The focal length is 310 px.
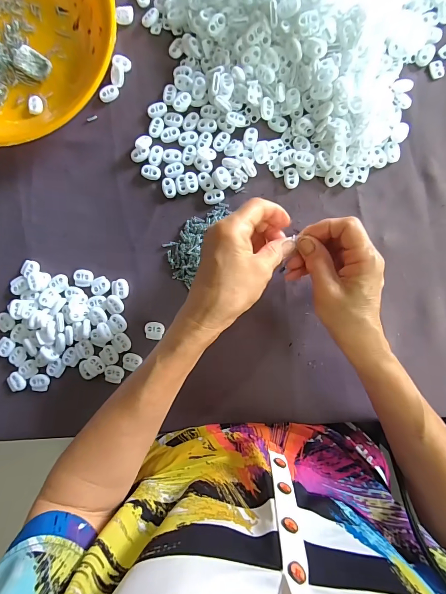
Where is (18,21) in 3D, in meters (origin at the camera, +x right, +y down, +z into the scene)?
(-0.246, -0.331, 0.374)

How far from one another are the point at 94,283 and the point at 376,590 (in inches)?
13.74

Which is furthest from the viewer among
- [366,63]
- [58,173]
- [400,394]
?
[58,173]

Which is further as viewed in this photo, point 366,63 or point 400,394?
point 366,63

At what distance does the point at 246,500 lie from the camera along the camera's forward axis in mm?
249

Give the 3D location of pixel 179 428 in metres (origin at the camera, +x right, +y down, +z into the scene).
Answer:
(-0.048, 0.146, 0.345)

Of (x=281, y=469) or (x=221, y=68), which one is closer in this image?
(x=281, y=469)

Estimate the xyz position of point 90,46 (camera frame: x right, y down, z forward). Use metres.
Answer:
(-0.152, -0.288, 0.357)

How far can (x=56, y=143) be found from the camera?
0.364m

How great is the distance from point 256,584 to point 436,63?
0.490m

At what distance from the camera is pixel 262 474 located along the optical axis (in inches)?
10.13

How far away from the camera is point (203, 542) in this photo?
0.199 m

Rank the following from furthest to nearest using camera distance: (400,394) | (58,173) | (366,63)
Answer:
(58,173)
(366,63)
(400,394)

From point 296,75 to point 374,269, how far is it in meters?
0.230

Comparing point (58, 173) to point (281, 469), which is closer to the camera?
point (281, 469)

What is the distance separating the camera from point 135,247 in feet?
1.166

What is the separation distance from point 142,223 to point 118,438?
0.226m

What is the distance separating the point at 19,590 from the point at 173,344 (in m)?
0.169

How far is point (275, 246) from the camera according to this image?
276 millimetres

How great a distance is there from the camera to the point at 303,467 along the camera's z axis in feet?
0.931

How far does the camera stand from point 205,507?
0.233 m

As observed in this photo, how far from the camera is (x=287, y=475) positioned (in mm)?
259

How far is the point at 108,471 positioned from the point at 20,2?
1.749 feet
